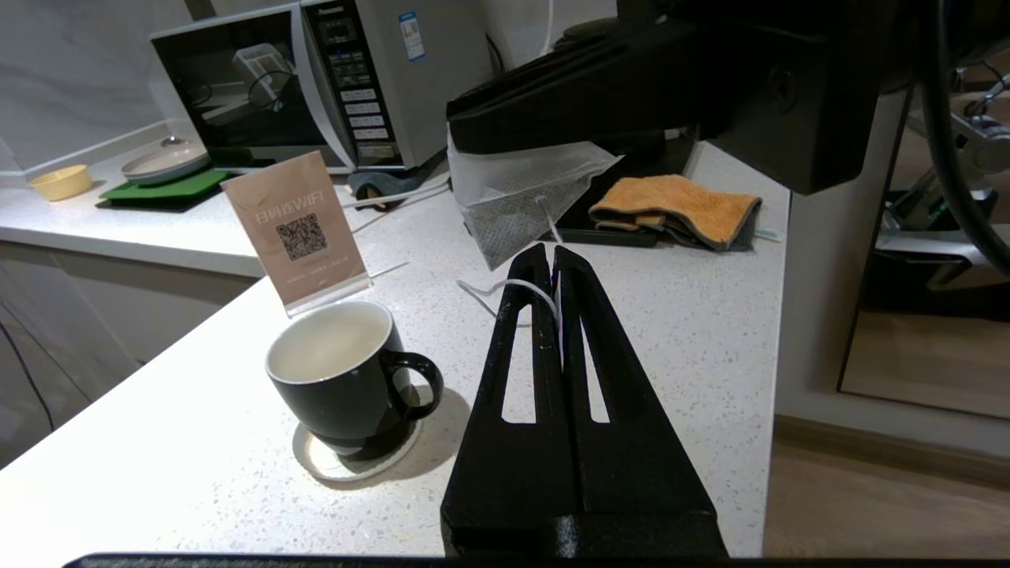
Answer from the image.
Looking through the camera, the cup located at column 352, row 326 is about 39.4 centimeters away.
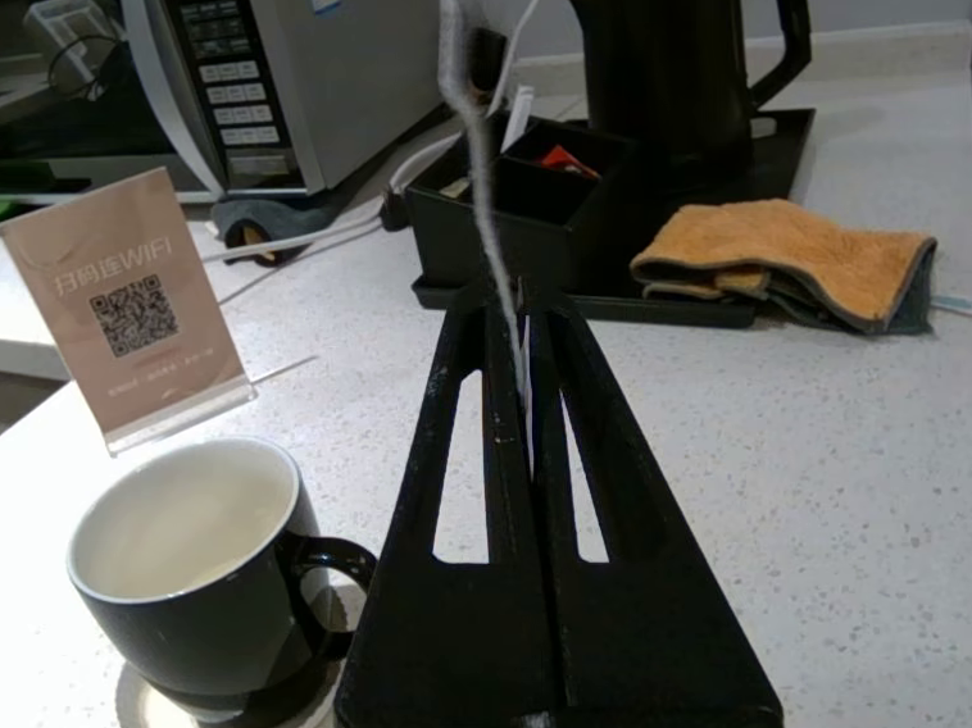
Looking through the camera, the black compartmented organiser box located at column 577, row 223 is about 54.0 centimeters away.
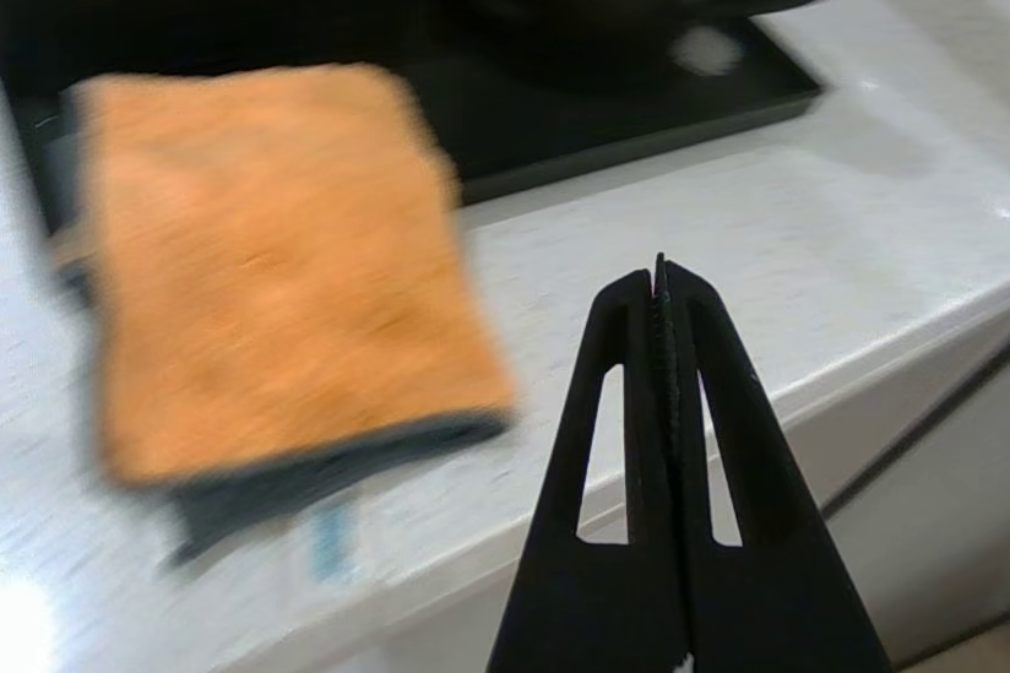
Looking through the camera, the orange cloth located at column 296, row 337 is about 24.6 centimeters away.
